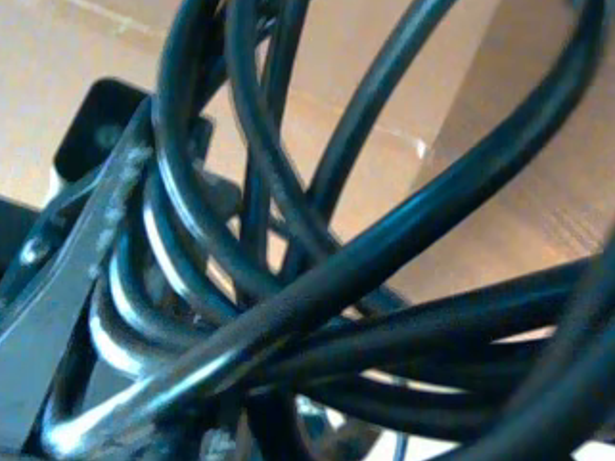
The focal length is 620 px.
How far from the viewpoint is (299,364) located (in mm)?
90

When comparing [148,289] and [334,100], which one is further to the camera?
[334,100]

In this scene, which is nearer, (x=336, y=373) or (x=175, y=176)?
(x=336, y=373)

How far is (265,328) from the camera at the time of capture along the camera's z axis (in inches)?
3.52

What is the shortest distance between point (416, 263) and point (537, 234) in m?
0.212

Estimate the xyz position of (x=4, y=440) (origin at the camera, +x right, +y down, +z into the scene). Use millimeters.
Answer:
(-64, 45, 141)

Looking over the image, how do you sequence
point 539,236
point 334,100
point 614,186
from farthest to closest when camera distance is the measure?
point 334,100 > point 539,236 > point 614,186

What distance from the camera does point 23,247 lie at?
16.3 cm

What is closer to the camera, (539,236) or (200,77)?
(200,77)

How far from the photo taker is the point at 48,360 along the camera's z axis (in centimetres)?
13.4

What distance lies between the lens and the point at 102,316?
0.123 m

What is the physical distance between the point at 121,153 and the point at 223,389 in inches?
2.05

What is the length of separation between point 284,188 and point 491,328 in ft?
0.131

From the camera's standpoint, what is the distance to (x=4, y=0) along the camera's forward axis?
0.668 metres

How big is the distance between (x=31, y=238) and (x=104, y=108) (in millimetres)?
63

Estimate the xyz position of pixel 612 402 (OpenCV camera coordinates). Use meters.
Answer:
(0.030, 0.017, 0.061)

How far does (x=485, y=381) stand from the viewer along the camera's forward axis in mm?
81

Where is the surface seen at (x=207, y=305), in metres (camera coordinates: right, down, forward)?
(-0.016, 0.012, 0.107)

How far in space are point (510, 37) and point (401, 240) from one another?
717mm

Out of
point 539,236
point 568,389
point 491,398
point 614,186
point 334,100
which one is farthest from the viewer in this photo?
point 334,100

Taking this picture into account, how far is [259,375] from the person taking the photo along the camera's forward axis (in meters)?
0.092

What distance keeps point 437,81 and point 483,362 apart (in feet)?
2.488

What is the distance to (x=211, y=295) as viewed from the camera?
10.8 cm
